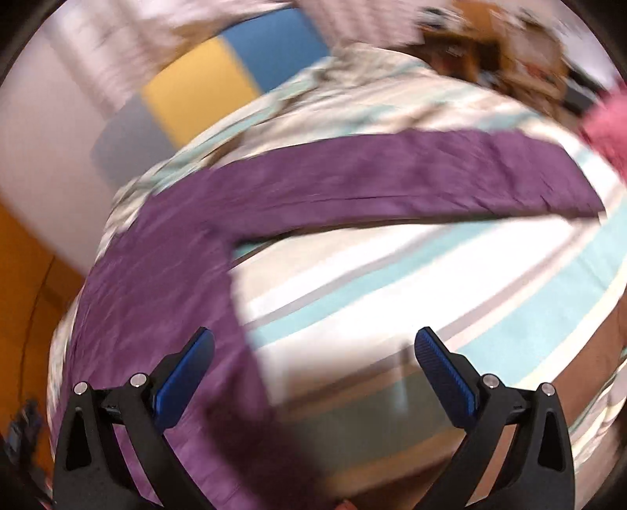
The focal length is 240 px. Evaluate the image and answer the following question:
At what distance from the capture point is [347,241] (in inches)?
8.43

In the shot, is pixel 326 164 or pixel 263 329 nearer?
pixel 263 329

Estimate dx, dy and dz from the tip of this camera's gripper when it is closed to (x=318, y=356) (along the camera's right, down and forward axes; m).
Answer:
(0.002, 0.032, 0.039)

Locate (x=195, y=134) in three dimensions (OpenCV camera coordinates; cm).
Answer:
(-47.6, -51.5, 78.9)

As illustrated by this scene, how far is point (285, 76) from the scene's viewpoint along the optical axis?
0.775m

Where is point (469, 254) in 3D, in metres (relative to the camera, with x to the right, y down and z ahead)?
(0.123, -0.006, 0.163)

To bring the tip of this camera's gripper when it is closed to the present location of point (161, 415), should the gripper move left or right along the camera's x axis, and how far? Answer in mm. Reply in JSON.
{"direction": "left", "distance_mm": 50}

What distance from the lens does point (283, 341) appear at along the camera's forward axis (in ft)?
0.608

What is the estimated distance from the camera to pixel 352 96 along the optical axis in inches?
14.93

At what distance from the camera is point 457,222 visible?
0.180 metres

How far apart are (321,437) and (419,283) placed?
130 mm

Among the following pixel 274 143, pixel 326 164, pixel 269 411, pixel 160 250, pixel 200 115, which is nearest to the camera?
pixel 269 411

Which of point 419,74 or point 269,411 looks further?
point 419,74

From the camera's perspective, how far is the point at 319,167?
0.855 ft

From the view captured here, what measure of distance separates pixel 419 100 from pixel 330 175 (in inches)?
9.37

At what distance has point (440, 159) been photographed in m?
0.209

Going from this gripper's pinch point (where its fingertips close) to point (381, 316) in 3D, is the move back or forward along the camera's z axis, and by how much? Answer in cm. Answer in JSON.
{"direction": "forward", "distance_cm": 3.8}

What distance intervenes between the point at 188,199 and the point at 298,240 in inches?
9.13

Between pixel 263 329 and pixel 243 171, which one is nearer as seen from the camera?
pixel 263 329

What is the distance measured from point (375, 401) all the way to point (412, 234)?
134mm

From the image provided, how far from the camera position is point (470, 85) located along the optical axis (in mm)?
301

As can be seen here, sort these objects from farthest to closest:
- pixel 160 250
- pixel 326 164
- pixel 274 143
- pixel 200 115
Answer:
pixel 200 115 → pixel 274 143 → pixel 160 250 → pixel 326 164

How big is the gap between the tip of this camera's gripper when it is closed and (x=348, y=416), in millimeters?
68

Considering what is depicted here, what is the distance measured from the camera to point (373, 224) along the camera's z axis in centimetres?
21.3

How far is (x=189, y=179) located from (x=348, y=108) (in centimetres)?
30.6

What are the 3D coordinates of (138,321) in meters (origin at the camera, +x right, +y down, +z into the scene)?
(-0.225, 0.075, 0.244)

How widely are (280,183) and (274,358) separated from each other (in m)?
0.190
